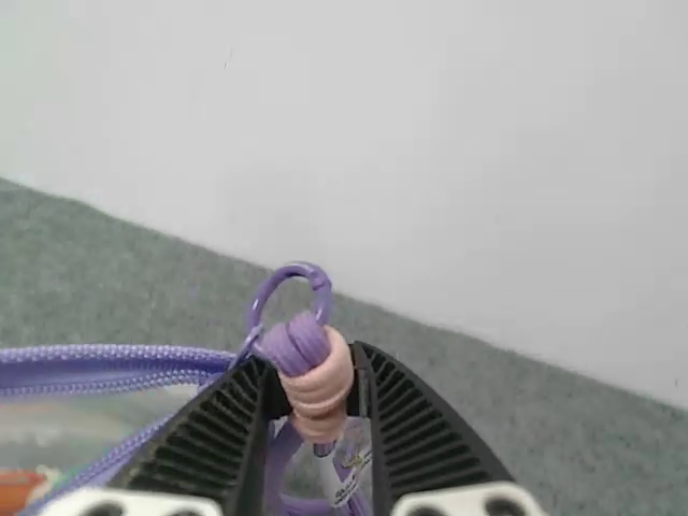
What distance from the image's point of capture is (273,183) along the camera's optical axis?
0.46m

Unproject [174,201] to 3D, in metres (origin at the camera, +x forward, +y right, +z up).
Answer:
(0.481, -0.178, 0.057)

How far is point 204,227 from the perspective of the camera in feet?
1.61

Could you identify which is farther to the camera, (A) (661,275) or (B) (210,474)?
(A) (661,275)

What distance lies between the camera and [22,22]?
1.376 ft

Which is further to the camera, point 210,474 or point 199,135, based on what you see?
point 199,135

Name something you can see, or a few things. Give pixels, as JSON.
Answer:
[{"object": "purple ring", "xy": [320, 282]}]

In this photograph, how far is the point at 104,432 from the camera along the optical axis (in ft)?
1.03

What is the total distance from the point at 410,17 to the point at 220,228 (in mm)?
261

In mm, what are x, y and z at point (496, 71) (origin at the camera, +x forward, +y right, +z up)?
(377, 110, 145)

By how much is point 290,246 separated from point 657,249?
0.33m

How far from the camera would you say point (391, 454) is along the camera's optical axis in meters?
0.09

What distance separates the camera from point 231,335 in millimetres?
410

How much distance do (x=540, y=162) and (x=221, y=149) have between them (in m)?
0.28

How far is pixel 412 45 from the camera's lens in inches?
14.89

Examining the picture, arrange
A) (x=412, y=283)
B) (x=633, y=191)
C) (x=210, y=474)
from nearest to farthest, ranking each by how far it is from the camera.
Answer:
(x=210, y=474)
(x=633, y=191)
(x=412, y=283)

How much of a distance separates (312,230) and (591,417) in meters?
0.31

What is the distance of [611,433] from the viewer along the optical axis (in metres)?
0.43
